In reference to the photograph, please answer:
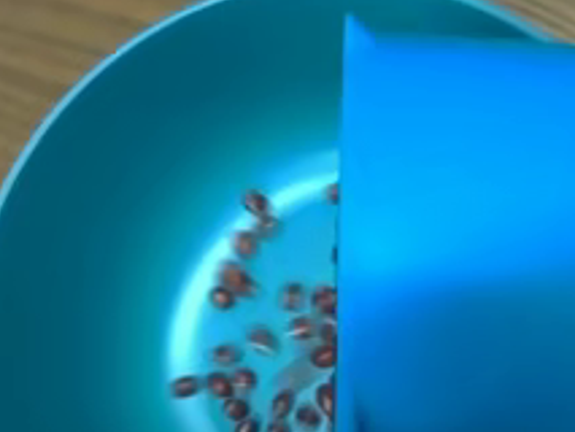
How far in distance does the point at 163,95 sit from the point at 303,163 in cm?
5.0

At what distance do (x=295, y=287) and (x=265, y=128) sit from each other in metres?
0.048

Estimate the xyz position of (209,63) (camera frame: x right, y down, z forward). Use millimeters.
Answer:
(-20, -39, 232)

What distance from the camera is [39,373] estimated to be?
231 millimetres

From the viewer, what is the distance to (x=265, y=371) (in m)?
0.259

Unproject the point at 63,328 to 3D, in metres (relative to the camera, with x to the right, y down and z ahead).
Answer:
(-0.060, 0.030, 0.240)

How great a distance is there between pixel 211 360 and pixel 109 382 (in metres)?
0.031

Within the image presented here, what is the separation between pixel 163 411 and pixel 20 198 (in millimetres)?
76

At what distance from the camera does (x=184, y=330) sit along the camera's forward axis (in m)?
0.266

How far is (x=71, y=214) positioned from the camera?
0.237 metres

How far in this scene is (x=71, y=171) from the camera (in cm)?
23.1

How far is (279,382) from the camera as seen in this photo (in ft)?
0.845

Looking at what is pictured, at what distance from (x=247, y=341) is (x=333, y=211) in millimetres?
47

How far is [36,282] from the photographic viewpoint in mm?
232

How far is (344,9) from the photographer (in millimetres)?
216

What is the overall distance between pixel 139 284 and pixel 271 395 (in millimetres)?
50

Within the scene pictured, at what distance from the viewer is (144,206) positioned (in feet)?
0.834

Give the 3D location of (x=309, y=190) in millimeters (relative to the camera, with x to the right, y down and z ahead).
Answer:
(7, -7, 265)
